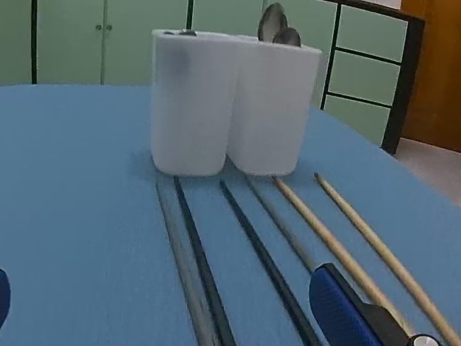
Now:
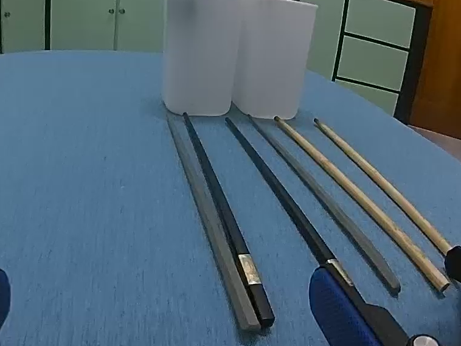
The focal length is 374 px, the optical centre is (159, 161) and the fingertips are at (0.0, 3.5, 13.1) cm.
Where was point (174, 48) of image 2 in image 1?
[165, 103]
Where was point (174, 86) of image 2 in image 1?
[164, 144]
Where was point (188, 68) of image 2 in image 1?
[180, 126]
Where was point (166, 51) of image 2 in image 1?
[155, 106]
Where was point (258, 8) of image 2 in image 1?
[257, 57]
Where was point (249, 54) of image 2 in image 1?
[246, 106]
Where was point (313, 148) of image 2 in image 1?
[316, 220]
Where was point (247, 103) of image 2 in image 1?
[243, 158]
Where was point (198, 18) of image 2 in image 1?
[192, 71]
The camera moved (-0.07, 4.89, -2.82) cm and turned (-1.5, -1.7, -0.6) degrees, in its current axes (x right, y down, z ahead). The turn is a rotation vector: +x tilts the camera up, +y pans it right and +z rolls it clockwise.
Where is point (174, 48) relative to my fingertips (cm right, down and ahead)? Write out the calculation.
Match in image 1: (165, 103)
Lens distortion: too large to triangulate
Estimated depth ≈ 33.6 cm
Right of the camera ≈ 1.4 cm
Down from the camera ≈ -10.5 cm
Offset = (right, down, depth) - fingertips = (1.4, -10.5, 33.6) - (0.0, 3.5, 13.1) = (1.4, -14.0, 20.5) cm
Between the fingers? no
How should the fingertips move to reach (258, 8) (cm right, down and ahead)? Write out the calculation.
Match in image 1: (257, 57)
Lens distortion: too large to triangulate
Estimated depth ≈ 31.4 cm
Right of the camera ≈ 9.1 cm
Down from the camera ≈ -14.1 cm
Offset = (right, down, depth) - fingertips = (9.1, -14.1, 31.4) - (0.0, 3.5, 13.1) = (9.1, -17.6, 18.3) cm
Between the fingers? no
